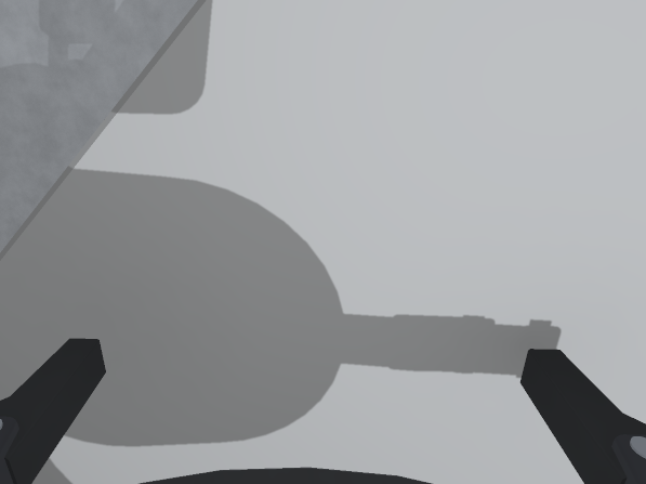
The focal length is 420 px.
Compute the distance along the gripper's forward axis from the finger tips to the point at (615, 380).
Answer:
0.006 metres.
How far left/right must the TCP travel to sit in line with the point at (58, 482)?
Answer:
0.093 metres to the left, more or less.
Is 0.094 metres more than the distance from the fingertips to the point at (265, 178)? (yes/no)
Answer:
yes
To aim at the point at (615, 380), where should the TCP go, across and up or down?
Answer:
Translate 0.080 metres to the right and 0.009 metres down.
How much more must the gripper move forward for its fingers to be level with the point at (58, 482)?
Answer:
The point at (58, 482): 0.022 metres.
